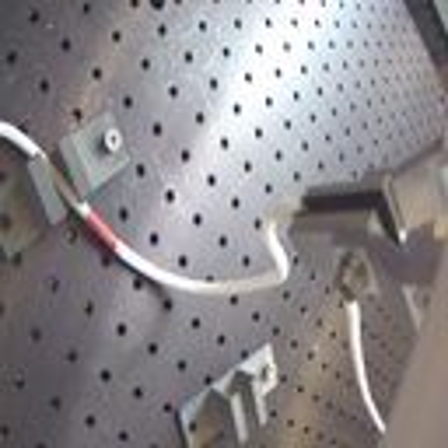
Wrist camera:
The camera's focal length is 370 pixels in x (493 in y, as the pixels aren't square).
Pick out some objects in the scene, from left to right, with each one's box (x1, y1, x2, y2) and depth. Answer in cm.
- gray plastic bracket: [0, 158, 66, 259], 18.2 cm
- gray plastic bracket: [56, 112, 130, 200], 20.3 cm
- gray plastic bracket: [178, 343, 276, 448], 24.5 cm

